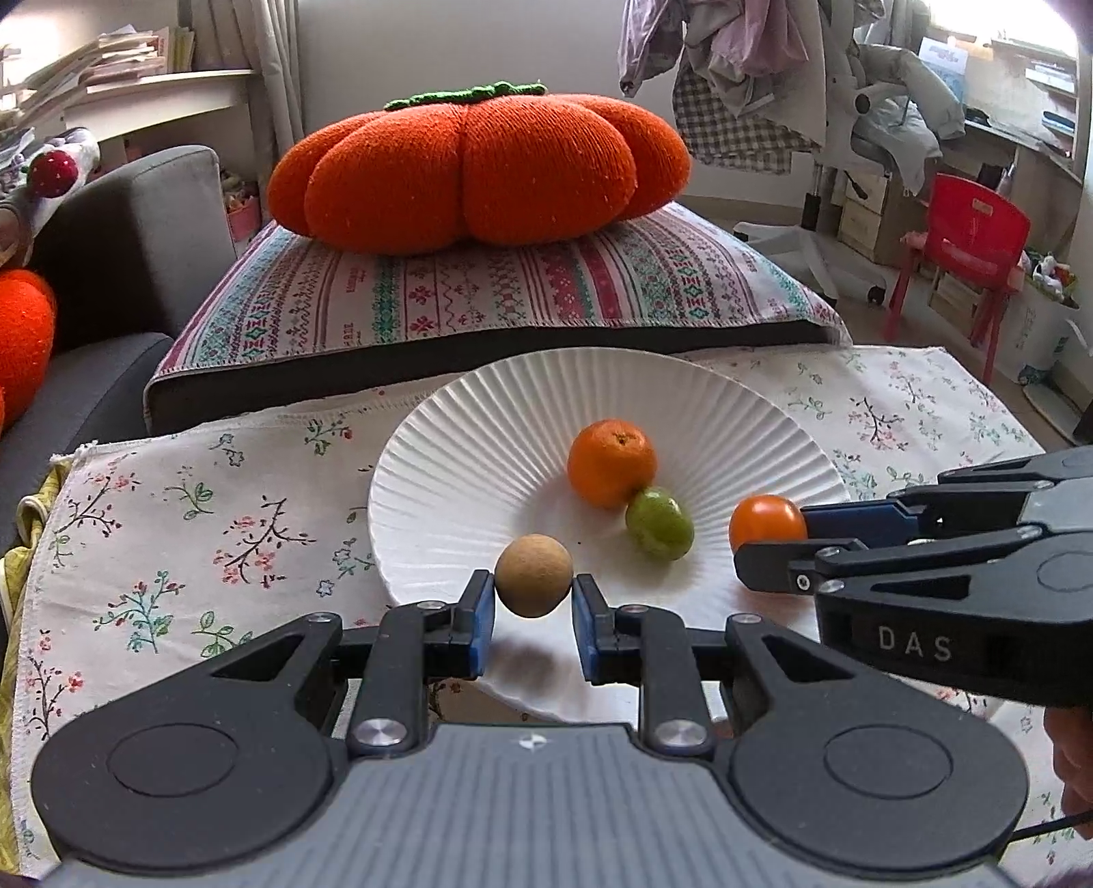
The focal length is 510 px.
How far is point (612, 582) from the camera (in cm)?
21.4
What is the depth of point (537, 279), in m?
0.337
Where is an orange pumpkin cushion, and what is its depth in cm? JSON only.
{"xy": [503, 164], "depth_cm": 28.0}
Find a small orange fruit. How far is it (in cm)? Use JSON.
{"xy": [613, 458], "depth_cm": 22.3}
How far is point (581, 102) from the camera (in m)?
0.323
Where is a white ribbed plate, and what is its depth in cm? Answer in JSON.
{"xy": [468, 476], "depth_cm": 23.2}
